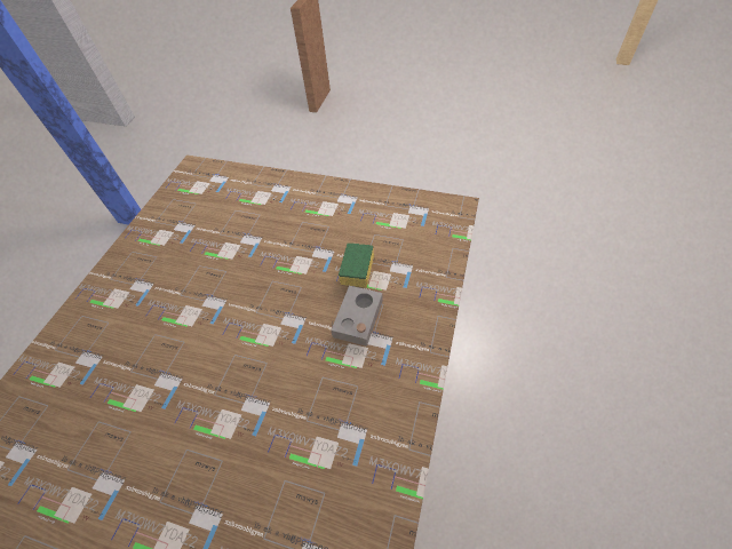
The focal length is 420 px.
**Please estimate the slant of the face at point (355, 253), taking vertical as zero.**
90°.

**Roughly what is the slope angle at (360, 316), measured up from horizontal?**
1°.

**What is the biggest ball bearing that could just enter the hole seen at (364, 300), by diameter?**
4 centimeters.

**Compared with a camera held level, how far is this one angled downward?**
53°.

